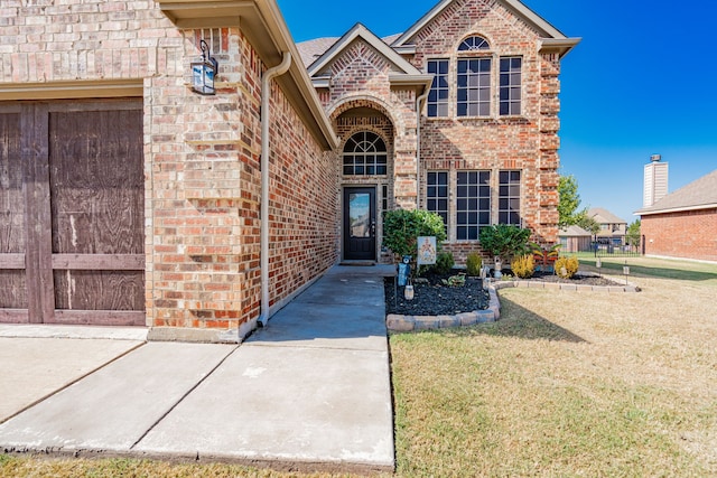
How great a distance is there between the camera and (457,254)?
383 inches

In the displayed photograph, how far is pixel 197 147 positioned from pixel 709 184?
25.4 metres

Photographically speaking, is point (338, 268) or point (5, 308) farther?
point (338, 268)

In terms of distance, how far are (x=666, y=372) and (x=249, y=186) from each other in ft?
14.1

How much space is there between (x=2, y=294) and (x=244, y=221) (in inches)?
112

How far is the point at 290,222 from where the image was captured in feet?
15.9

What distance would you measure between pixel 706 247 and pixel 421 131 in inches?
668

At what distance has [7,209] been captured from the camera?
132 inches

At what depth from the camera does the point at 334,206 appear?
31.0ft

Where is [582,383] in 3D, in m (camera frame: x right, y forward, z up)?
(1.80, 2.52, -1.17)

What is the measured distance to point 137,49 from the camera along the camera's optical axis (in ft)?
9.95

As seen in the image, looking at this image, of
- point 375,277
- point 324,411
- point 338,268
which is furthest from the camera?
point 338,268

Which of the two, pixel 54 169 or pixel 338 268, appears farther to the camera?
pixel 338 268

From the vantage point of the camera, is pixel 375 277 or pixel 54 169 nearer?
pixel 54 169

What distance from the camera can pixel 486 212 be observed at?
9.66 meters

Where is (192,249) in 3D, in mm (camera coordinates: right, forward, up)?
(-1638, 3072, -99)

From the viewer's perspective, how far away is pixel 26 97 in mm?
3238

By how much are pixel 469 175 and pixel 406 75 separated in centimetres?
356

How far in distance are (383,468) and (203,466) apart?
35.7 inches

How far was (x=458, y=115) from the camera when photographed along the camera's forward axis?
31.7 ft

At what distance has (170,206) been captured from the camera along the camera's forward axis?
3.07 m

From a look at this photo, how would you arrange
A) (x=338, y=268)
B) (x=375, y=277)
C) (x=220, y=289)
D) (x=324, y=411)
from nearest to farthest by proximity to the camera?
1. (x=324, y=411)
2. (x=220, y=289)
3. (x=375, y=277)
4. (x=338, y=268)

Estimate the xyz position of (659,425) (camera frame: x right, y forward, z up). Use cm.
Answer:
(192, 199, -119)
